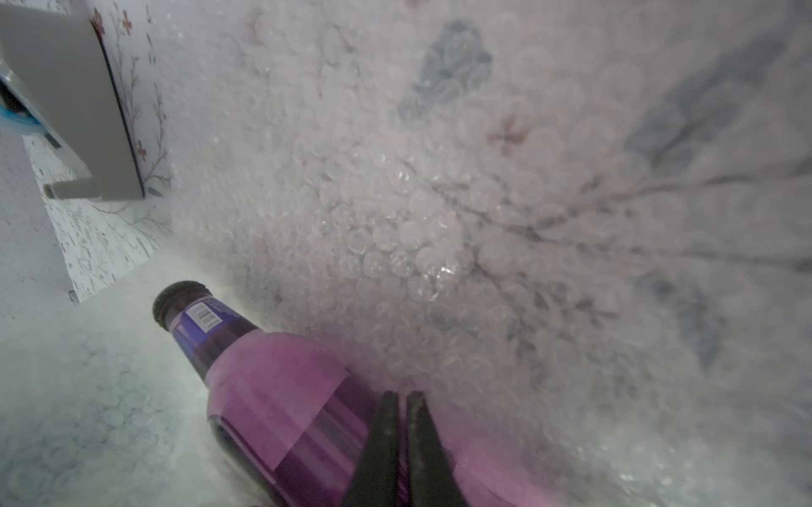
**you're the gripper. is the purple bottle less than 9 cm from your fingertips?**
yes

**Are my finger tips less than 3 cm off from the bubble wrap at (503, 192)?**
no

